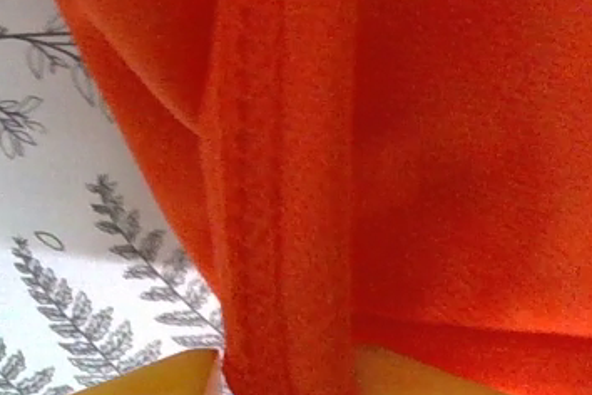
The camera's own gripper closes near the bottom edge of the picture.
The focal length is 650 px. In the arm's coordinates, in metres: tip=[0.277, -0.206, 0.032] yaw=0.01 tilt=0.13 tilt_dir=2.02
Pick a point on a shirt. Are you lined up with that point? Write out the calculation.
Shirt: pixel (278, 241)
Where the gripper would land: (279, 378)
Error right in the image ≈ 0.000 m
Error up in the image ≈ 0.023 m
Image right, in the arm's axes = (cos(yaw), sin(yaw)) = (cos(0.01), sin(0.01)) = (1.000, 0.010)
Image up, in the arm's axes = (-sin(yaw), cos(yaw)) = (-0.010, 1.000)
Move = error right · image right + error up · image up = 0.000 · (1.000, 0.010) + 0.023 · (-0.010, 1.000) = (0.000, 0.023) m
Target = tip + move = (0.277, -0.206) + (0.000, 0.023) = (0.277, -0.183) m
Distance to move = √(0.000² + 0.023²) = 0.023 m
Lined up (within 0.02 m)? 0.023 ≥ 0.02, so no
